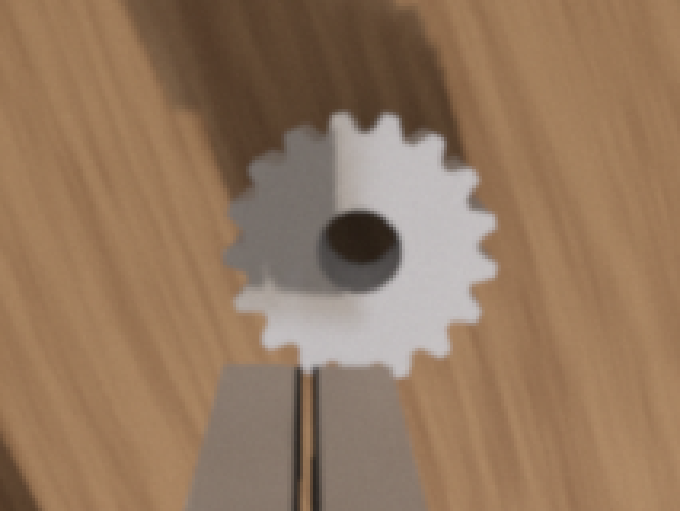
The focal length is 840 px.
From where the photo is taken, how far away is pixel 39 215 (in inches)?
6.05

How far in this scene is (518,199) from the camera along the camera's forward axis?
0.150 m

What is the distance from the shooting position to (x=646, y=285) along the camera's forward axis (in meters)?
0.152

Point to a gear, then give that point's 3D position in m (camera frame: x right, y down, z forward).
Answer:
[359,301], at (0.003, 0.007, 0.131)

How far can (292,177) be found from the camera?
0.128 m
